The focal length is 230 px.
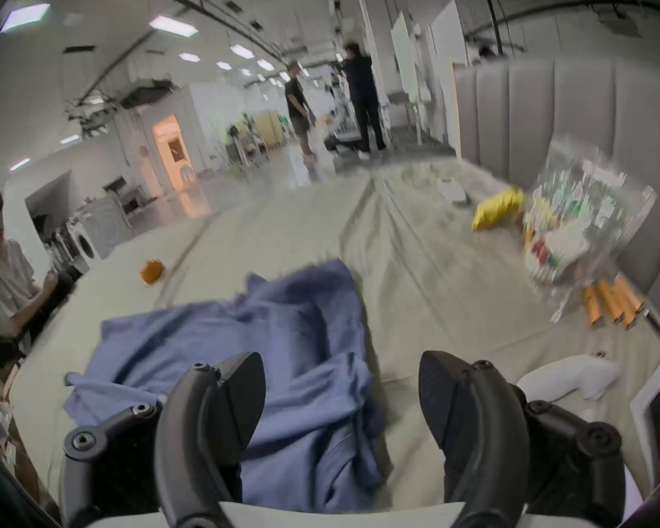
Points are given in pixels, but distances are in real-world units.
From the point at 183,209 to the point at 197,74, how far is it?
5195 mm

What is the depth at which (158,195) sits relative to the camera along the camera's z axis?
19.591ft

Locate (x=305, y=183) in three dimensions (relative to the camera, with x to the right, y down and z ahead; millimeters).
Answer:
(-304, -995, 2758)

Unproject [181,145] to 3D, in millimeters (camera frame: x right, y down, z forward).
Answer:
(-4597, -3521, 5585)

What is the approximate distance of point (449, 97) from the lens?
2.13 metres

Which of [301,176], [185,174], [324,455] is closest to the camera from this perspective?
[324,455]

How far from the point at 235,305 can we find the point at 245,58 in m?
8.14

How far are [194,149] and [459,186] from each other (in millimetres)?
7537

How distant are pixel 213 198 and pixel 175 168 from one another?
4098 millimetres

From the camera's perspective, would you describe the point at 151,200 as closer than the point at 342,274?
No

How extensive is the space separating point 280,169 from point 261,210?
3541mm

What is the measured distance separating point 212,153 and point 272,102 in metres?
2.34

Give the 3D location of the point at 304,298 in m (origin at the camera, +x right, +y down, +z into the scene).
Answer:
(-0.036, 0.048, 0.323)

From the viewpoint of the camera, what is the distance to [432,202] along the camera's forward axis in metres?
0.51

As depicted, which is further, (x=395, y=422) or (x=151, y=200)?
(x=151, y=200)

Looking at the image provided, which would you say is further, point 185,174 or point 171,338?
point 185,174

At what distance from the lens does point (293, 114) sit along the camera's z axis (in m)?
3.28

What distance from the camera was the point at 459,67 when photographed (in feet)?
1.75

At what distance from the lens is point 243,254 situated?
1.705ft

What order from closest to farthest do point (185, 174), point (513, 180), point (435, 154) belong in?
point (513, 180) → point (435, 154) → point (185, 174)

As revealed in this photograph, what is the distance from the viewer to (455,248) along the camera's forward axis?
0.36m

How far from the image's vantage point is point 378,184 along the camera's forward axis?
2.245 ft

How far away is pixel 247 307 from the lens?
324mm
